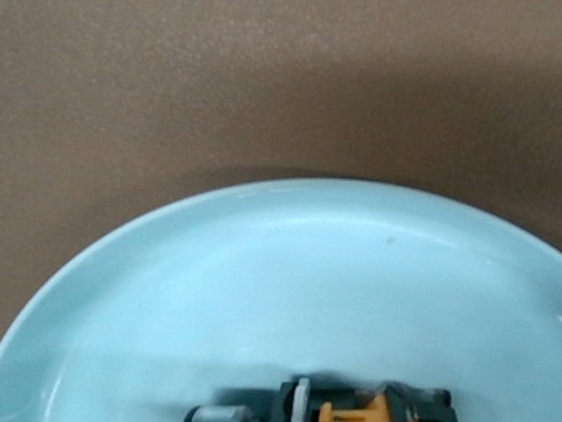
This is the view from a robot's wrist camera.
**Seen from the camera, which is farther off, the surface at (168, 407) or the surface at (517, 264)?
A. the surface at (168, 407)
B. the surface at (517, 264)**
A.

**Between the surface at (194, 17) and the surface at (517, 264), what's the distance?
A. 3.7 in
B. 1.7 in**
A.

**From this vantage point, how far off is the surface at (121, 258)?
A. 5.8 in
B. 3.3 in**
A.

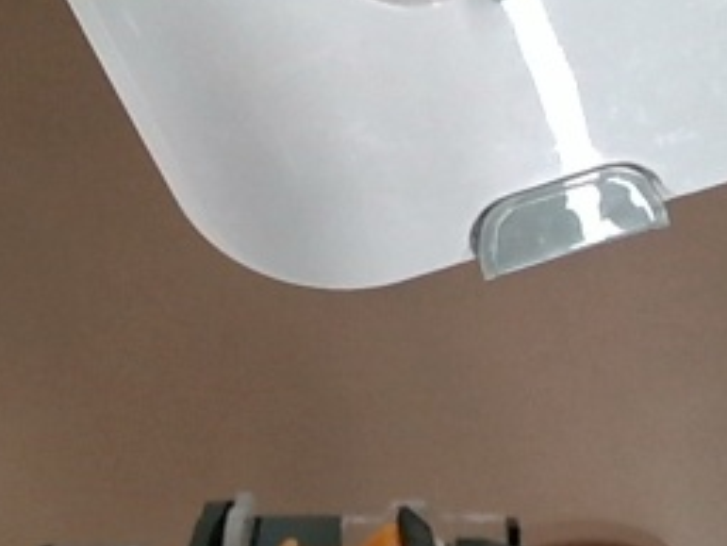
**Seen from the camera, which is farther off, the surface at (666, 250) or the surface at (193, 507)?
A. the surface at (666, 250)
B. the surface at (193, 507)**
B.

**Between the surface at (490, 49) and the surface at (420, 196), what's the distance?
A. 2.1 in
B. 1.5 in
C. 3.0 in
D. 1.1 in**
A.

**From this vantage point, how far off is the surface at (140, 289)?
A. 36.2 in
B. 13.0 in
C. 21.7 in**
C.

